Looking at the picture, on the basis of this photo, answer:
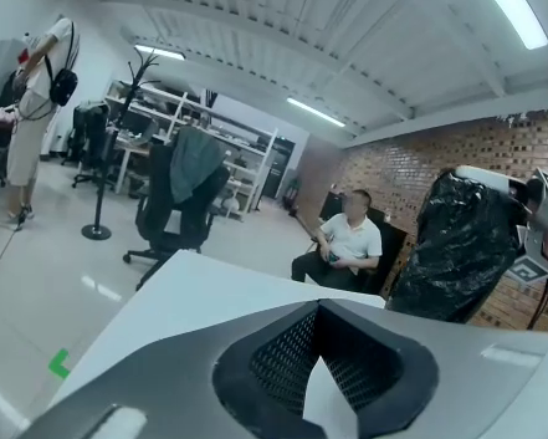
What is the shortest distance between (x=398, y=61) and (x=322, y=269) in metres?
2.416

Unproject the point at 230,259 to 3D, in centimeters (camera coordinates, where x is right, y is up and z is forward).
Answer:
(-49.6, -45.2, 214.5)

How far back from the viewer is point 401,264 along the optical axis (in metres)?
1.739

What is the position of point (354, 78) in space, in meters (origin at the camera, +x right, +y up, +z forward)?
(1.030, 1.902, 1.950)

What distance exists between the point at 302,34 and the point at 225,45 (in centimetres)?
154.6

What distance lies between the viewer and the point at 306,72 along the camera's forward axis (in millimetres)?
2451

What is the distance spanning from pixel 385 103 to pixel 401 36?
108.9 cm

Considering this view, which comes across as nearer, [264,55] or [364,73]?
[364,73]

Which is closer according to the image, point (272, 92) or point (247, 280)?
point (247, 280)

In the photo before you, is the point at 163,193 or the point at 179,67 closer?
the point at 163,193

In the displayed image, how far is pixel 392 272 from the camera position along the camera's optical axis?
1.822 metres

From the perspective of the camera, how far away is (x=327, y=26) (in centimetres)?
138.4

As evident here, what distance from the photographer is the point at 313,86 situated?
2762 mm

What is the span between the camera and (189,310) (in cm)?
38.3

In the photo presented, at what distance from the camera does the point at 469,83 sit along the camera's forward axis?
3.340ft

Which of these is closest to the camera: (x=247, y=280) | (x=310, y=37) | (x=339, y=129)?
(x=247, y=280)

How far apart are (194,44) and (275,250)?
13.059 feet

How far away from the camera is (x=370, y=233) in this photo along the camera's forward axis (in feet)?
4.520

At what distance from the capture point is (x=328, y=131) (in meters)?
3.837

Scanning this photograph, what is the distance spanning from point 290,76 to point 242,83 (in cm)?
105.7

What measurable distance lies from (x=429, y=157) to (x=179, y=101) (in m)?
4.346

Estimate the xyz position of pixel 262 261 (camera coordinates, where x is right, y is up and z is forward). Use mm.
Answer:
(-145, -529, 2361)

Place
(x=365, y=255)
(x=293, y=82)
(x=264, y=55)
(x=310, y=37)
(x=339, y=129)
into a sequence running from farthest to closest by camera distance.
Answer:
(x=339, y=129) → (x=293, y=82) → (x=264, y=55) → (x=310, y=37) → (x=365, y=255)
